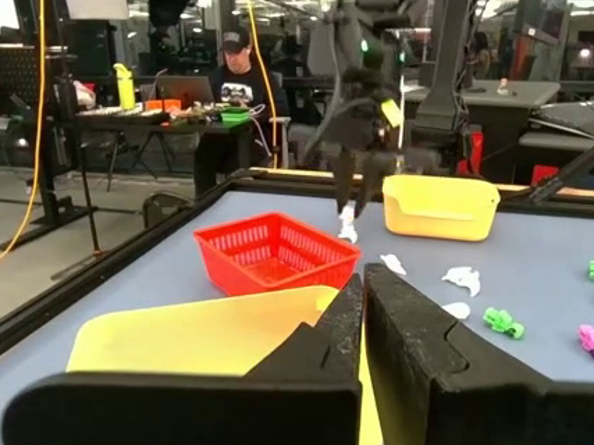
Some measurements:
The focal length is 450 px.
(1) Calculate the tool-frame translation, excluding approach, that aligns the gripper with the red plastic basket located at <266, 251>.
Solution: 6.2 cm left, 17.8 cm down
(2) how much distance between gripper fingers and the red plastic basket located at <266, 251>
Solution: 43.6 cm
